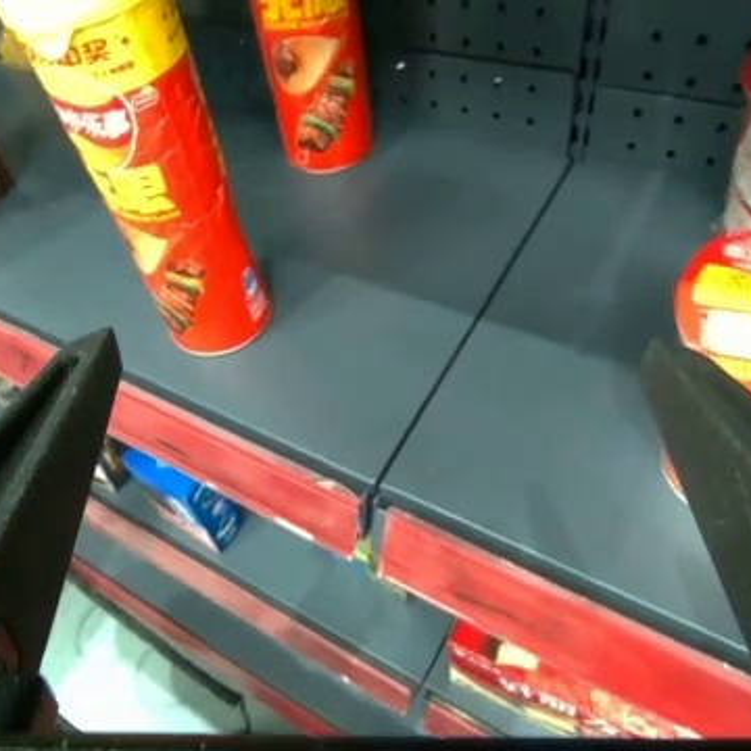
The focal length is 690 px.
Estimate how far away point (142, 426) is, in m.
0.419
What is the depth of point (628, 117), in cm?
44.5
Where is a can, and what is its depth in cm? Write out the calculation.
Pixel: (332, 144)
Endpoints: (271, 89), (366, 75)
Size in the image = √((366 − 271)² + (89 − 75)²) = 96 px
Physical size ≈ 6.4 cm
Distance = focal length × physical size / size in the image = 690 × 6.4 / 96 = 46.0 cm
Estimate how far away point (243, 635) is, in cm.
104.1
